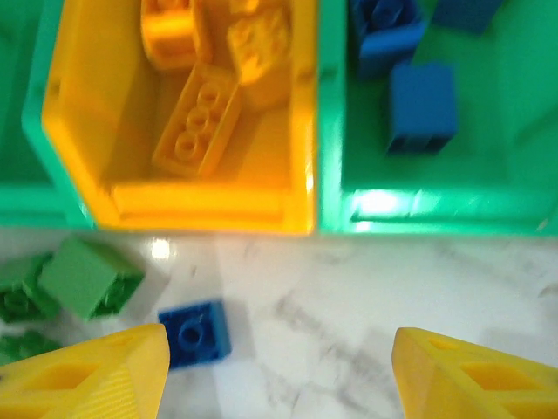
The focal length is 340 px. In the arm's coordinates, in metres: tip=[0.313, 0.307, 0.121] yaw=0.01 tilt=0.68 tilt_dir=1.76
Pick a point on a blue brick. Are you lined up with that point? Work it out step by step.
Blue brick: at (388, 26)
Where the gripper would land if lowered vertically: (309, 319)
Offset right in the picture ~ 0.047 m
Offset up in the picture ~ 0.149 m
Picture right, in the arm's axes = (cos(yaw), sin(yaw)) = (cos(0.01), sin(0.01)) = (1.000, 0.010)
Picture up, in the arm's axes = (-sin(yaw), cos(yaw)) = (-0.010, 1.000)
Move = offset right * picture right + offset up * picture up = 0.047 * (1.000, 0.010) + 0.149 * (-0.010, 1.000) = (0.046, 0.149) m
Target = tip + move = (0.313, 0.307) + (0.046, 0.149) = (0.359, 0.456) m
Length of the move = sqrt(0.046**2 + 0.149**2) = 0.156 m
Lined up (within 0.02 m)? 0.156 >= 0.02, so no
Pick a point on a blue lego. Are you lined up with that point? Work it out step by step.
Blue lego: at (196, 327)
Where the gripper would land if lowered vertically: (309, 319)
Offset right in the picture ~ -0.059 m
Offset up in the picture ~ -0.003 m
Picture right, in the arm's axes = (cos(yaw), sin(yaw)) = (cos(0.01), sin(0.01)) = (1.000, 0.010)
Picture up, in the arm's axes = (-sin(yaw), cos(yaw)) = (-0.010, 1.000)
Move = offset right * picture right + offset up * picture up = -0.059 * (1.000, 0.010) + (-0.003) * (-0.010, 1.000) = (-0.059, -0.004) m
Target = tip + move = (0.313, 0.307) + (-0.059, -0.004) = (0.254, 0.303) m
Length of the move = sqrt((-0.059)**2 + (-0.004)**2) = 0.059 m
Lined up (within 0.02 m)? 0.059 >= 0.02, so no
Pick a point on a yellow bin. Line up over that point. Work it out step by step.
Yellow bin: at (109, 105)
Where the gripper would land if lowered vertically: (309, 319)
Offset right in the picture ~ -0.097 m
Offset up in the picture ~ 0.109 m
Picture right, in the arm's axes = (cos(yaw), sin(yaw)) = (cos(0.01), sin(0.01)) = (1.000, 0.010)
Picture up, in the arm's axes = (-sin(yaw), cos(yaw)) = (-0.010, 1.000)
Move = offset right * picture right + offset up * picture up = -0.097 * (1.000, 0.010) + 0.109 * (-0.010, 1.000) = (-0.098, 0.108) m
Target = tip + move = (0.313, 0.307) + (-0.098, 0.108) = (0.215, 0.415) m
Length of the move = sqrt((-0.098)**2 + 0.108**2) = 0.146 m
Lined up before the move (within 0.02 m)? 0.146 >= 0.02, so no
